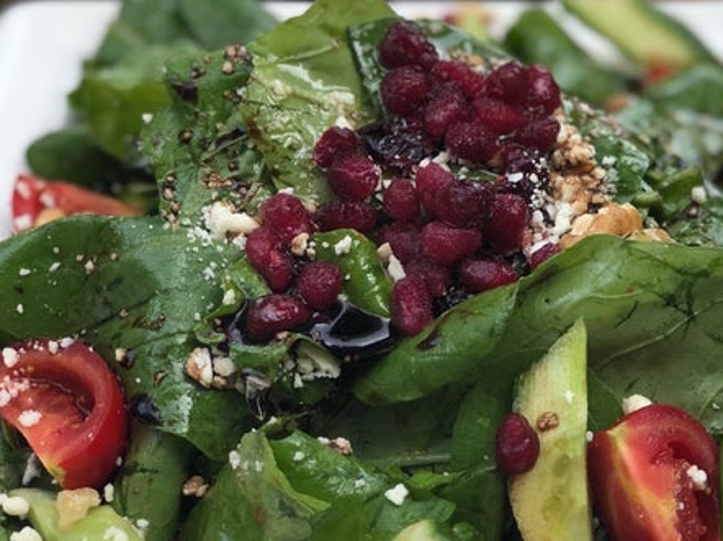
Tell me the distance from the viewpoint to the cherry tomato half seen at (58, 201).
a: 18 centimeters b: 36 centimeters c: 52 centimeters d: 26 centimeters

b

What depth would a depth sensor at the camera report for the green cucumber piece seen at (640, 30)?
a: 40 centimeters b: 73 centimeters

a

How far would I have to move to get from the green cucumber piece seen at (640, 30) to the cherry tomato half seen at (58, 201) in a straight line?
a: 12 centimeters b: 6 centimeters c: 3 centimeters d: 26 centimeters

a

